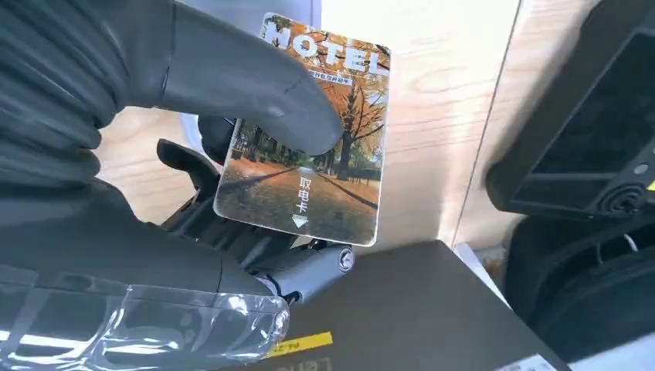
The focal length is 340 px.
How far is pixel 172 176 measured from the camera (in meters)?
0.256
